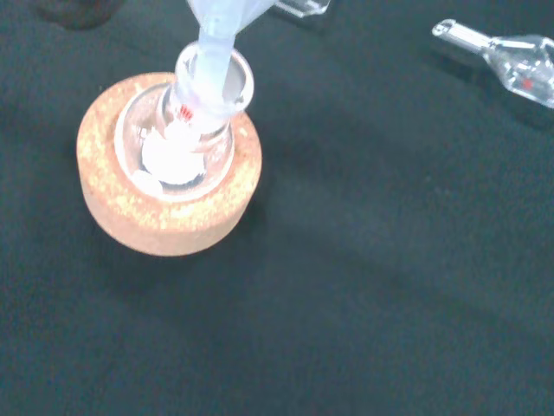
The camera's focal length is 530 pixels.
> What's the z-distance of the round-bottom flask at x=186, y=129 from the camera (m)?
0.199
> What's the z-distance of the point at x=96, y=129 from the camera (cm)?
22.2
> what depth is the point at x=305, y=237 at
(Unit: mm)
265
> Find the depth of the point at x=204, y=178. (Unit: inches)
8.8
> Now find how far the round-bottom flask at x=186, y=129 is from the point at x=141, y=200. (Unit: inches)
1.5
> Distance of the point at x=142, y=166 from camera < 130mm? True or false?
false
